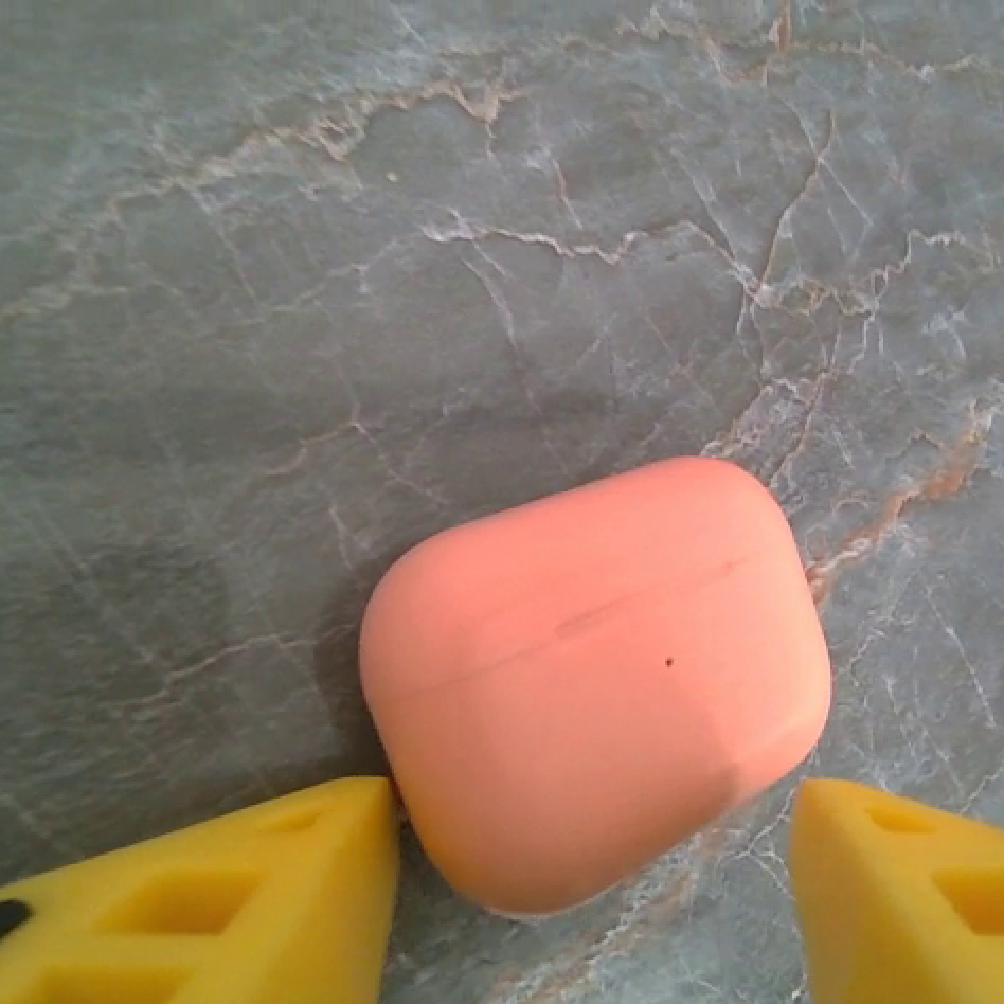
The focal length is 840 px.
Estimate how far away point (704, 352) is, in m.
0.133
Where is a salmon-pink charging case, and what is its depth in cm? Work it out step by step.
Location: (596, 661)
Endpoints: (540, 499), (658, 855)
Size in the image = √((658 - 540)² + (855 - 499)²) = 375 px
Actual size ≈ 4.3 cm
Depth = focal length · actual size / size in the image = 840 · 4.3 / 375 = 9.6 cm
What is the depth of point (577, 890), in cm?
8.9
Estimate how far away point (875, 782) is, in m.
0.139
